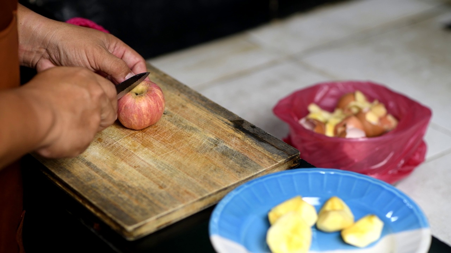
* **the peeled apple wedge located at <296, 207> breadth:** 3.2 cm
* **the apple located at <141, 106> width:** 7.0 cm
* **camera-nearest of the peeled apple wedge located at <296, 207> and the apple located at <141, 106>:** The peeled apple wedge
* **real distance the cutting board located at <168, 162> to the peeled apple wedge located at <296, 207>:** 18.6 cm
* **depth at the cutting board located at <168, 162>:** 90.7 cm
